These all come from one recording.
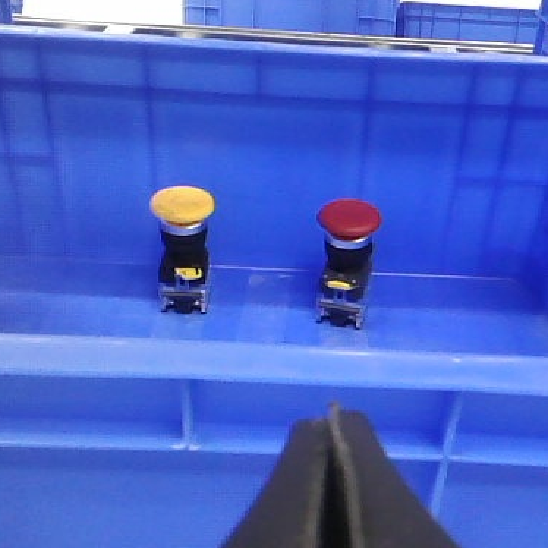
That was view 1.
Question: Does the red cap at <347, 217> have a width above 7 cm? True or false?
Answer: false

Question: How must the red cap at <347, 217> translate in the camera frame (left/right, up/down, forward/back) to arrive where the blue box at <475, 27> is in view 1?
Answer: 33.3 cm to the right; 51.1 cm up; 116.7 cm forward

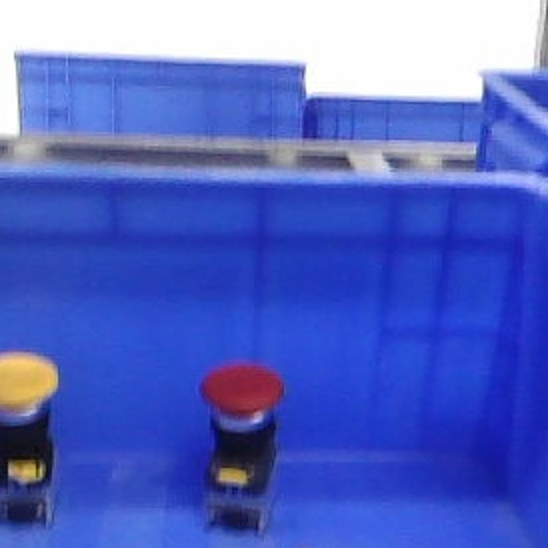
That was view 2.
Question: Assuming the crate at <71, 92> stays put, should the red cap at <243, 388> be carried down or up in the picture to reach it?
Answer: up

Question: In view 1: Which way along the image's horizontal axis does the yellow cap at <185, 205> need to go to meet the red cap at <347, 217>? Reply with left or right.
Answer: right

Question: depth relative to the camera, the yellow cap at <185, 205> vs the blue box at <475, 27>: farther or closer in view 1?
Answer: closer

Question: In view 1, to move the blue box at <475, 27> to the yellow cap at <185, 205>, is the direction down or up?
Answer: down

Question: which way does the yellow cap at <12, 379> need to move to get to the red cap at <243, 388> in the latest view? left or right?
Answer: right

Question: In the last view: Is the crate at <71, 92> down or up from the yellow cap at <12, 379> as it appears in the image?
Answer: up

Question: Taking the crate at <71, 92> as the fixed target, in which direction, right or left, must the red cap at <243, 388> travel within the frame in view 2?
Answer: left

